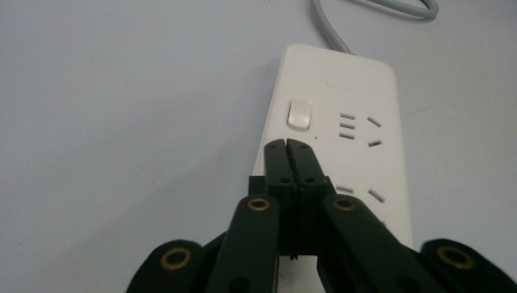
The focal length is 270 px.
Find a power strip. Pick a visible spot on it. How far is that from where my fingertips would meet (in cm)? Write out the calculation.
Where the fingertips would meet: pixel (281, 164), depth ≈ 11.4 cm
Power strip: pixel (334, 106), depth ≈ 14.1 cm
Ahead = object depth - fingertip depth = 14.1 - 11.4 = 2.7 cm
Right of the fingertips ≈ 3.1 cm
Down from the fingertips ≈ -2.9 cm
Straight-line distance = √(ahead² + right² + down²) = √(2.7² + 3.1² + (-2.9)²) = 5.0 cm
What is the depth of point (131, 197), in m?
0.134
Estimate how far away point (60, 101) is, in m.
0.162
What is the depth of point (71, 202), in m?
0.130
